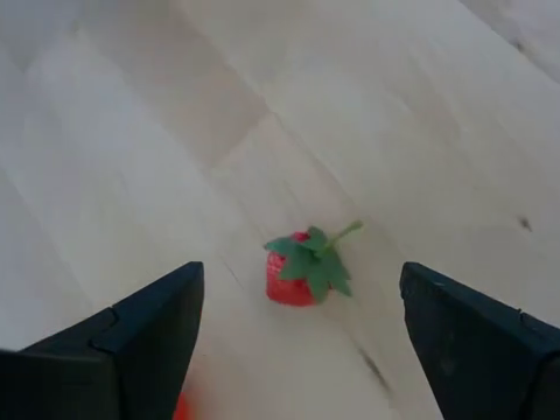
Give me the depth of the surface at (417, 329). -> I'd estimate 95 millimeters.
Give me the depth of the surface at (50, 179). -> I'd estimate 220 millimeters.
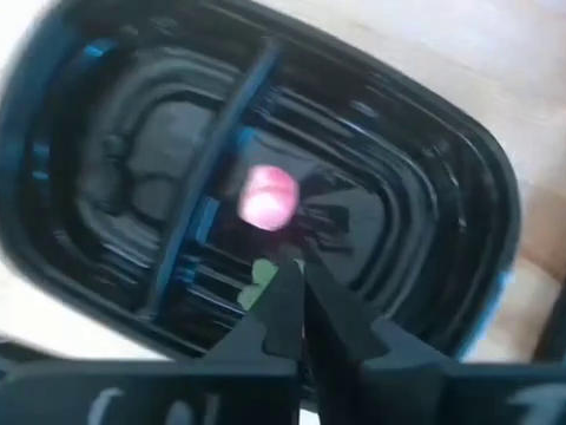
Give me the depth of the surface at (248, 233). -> I'd estimate 208 millimeters.
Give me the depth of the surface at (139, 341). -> I'd estimate 165 millimeters.
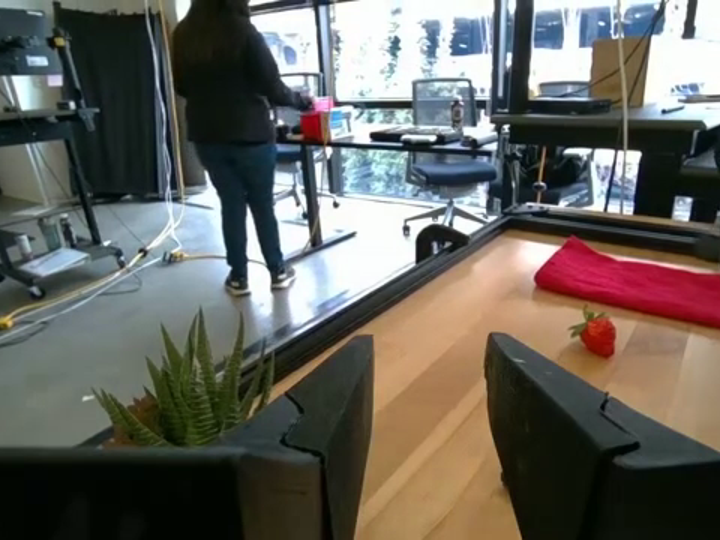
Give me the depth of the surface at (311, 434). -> I'd estimate 64 millimeters.
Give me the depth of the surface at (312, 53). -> I'd estimate 3894 millimeters.
